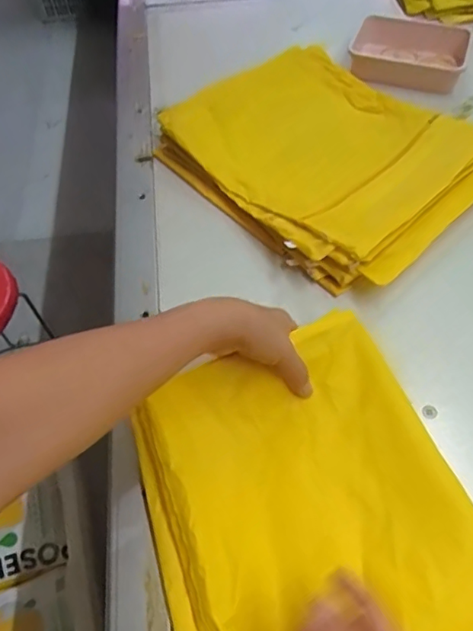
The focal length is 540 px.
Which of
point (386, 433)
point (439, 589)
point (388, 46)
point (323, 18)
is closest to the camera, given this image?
point (439, 589)

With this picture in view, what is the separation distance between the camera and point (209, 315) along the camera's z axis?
41.6 cm

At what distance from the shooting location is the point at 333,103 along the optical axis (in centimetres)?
75.7

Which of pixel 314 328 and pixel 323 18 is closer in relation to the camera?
pixel 314 328

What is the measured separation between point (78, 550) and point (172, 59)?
82.5 centimetres

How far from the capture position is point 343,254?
1.857ft

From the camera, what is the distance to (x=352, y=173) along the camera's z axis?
661 millimetres

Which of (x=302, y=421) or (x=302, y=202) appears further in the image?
(x=302, y=202)

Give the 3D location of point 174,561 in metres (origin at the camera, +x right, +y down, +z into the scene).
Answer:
(-0.049, 0.194, 0.433)

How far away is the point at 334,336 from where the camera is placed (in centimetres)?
50.3

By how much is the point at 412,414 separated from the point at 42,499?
0.884 meters

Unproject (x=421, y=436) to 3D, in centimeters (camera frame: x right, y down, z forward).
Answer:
(16.2, 10.6, 47.2)

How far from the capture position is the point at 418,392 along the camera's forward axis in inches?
20.63

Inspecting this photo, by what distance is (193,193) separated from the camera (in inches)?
27.84

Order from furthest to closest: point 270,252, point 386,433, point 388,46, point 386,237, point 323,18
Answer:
point 323,18 → point 388,46 → point 270,252 → point 386,237 → point 386,433

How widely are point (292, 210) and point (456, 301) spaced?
207 millimetres

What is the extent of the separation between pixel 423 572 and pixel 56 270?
4.946 ft

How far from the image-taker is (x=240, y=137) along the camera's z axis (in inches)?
28.31

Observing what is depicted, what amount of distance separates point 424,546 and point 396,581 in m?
0.036

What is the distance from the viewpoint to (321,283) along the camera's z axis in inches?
23.30

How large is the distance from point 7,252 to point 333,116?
4.169ft

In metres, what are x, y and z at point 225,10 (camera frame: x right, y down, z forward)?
(-0.021, -0.568, 1.002)
